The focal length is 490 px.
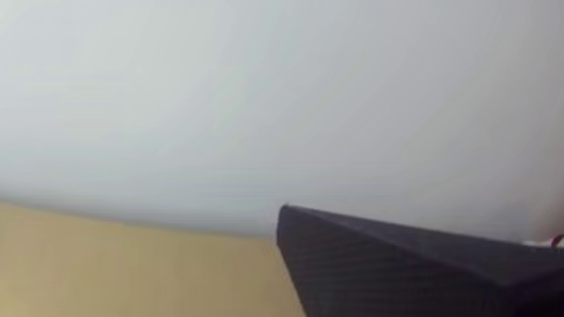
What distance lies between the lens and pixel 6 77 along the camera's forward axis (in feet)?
1.760

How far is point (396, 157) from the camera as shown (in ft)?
2.602

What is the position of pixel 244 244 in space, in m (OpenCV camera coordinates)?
(-0.043, 0.108, 0.602)

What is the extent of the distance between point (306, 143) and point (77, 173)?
332 mm

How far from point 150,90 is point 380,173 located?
0.400m

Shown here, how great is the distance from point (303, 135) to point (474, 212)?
1.465ft

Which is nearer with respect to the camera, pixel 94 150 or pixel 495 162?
pixel 94 150

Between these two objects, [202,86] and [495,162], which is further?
[495,162]

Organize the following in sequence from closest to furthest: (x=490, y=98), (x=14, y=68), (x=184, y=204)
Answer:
(x=14, y=68), (x=184, y=204), (x=490, y=98)

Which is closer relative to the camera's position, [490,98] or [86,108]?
[86,108]

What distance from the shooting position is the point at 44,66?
0.549 metres

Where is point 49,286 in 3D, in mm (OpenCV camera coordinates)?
(-208, 127, 405)

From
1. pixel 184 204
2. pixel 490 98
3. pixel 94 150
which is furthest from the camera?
pixel 490 98

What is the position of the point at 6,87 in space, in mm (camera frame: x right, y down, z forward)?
(-349, -87, 541)

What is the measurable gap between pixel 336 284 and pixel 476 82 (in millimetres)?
792

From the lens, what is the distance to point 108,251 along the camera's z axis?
491 mm

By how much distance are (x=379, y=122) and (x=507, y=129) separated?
313 millimetres

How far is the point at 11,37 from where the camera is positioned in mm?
520

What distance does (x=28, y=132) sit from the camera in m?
0.574

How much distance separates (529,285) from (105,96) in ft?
1.980

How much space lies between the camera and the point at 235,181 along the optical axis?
0.707m

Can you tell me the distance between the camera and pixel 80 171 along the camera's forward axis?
62.0cm

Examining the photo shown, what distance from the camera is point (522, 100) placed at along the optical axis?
86.0cm
